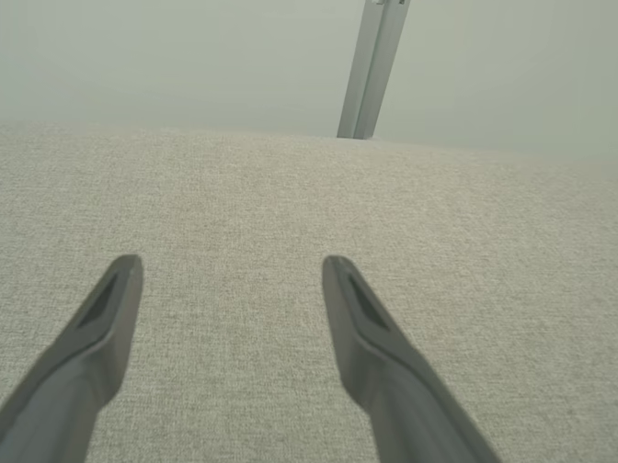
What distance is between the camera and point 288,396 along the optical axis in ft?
0.65

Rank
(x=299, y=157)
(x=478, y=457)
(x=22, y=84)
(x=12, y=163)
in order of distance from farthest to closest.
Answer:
1. (x=22, y=84)
2. (x=299, y=157)
3. (x=12, y=163)
4. (x=478, y=457)

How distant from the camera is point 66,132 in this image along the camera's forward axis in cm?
36.4

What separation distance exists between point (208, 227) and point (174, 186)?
2.30 inches

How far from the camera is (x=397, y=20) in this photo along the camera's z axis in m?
0.72

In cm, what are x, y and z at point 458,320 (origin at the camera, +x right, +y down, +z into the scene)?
(7.8, 4.8, 25.8)

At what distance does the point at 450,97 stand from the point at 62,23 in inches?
24.43

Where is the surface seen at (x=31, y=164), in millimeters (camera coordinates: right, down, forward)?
(-208, -52, 311)

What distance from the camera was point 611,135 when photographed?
941 millimetres

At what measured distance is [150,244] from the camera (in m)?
0.26

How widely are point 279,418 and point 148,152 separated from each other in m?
0.25

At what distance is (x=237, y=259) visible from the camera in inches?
10.29

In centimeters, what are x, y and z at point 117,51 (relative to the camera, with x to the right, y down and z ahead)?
(-28.0, -26.8, 63.3)

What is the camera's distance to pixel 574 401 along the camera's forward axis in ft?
0.75

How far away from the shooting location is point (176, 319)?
0.22m

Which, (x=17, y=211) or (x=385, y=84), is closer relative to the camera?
(x=17, y=211)

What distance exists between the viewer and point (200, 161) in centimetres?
35.9

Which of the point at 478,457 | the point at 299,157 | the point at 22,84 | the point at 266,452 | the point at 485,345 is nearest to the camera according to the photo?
the point at 478,457

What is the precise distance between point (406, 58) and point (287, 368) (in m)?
0.66

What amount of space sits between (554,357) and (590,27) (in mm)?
740

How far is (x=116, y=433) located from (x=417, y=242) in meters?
0.22

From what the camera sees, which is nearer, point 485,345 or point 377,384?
point 377,384

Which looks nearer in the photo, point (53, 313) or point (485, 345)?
point (53, 313)
